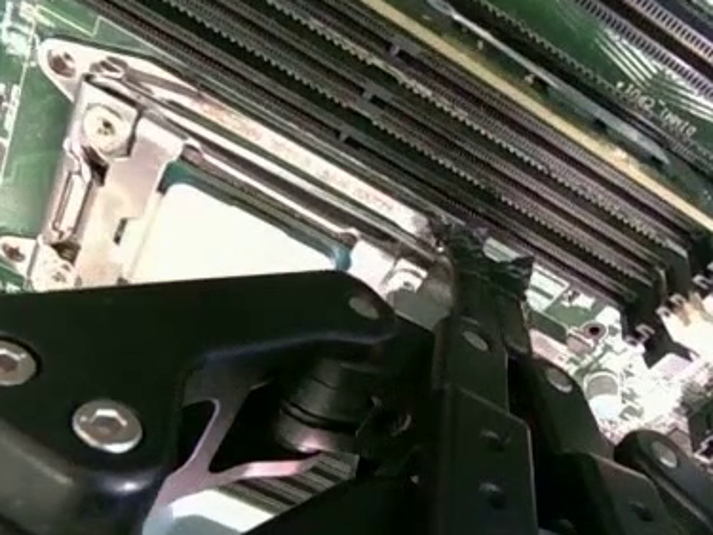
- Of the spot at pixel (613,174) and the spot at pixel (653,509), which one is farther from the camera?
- The spot at pixel (613,174)
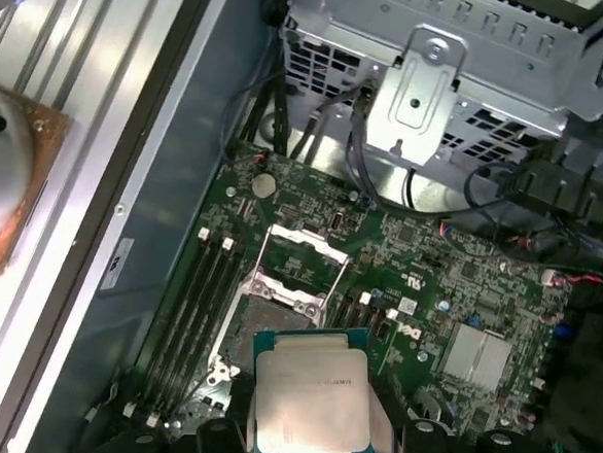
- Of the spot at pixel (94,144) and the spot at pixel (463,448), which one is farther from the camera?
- The spot at pixel (94,144)
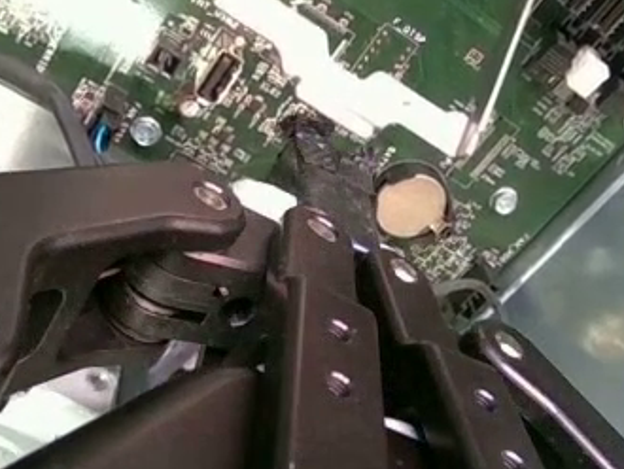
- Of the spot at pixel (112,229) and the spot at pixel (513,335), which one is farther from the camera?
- The spot at pixel (513,335)
